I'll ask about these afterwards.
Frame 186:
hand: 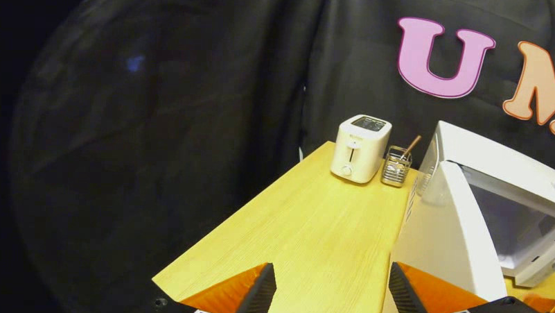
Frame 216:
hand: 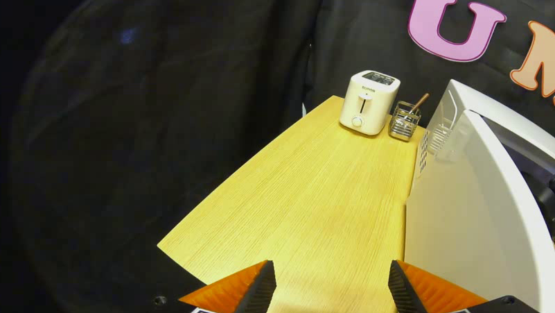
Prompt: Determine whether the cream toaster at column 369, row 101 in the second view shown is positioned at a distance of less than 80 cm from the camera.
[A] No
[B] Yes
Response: [B]

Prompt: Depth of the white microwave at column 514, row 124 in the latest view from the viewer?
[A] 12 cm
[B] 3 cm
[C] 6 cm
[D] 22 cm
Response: [D]

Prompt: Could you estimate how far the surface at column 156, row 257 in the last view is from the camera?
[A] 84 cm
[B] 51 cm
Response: [B]

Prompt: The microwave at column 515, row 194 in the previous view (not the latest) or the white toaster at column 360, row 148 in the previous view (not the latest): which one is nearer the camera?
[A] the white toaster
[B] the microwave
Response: [B]

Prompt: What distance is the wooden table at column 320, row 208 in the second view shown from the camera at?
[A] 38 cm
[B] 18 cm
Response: [A]

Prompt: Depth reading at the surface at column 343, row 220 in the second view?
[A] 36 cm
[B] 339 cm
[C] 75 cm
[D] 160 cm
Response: [A]

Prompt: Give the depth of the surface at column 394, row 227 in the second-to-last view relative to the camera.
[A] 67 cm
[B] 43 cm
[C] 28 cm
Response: [B]

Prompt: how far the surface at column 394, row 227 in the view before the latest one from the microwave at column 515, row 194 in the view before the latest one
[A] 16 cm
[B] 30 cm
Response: [B]

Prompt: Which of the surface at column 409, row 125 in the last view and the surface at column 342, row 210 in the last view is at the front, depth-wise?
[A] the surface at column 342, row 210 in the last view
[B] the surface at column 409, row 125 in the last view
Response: [A]

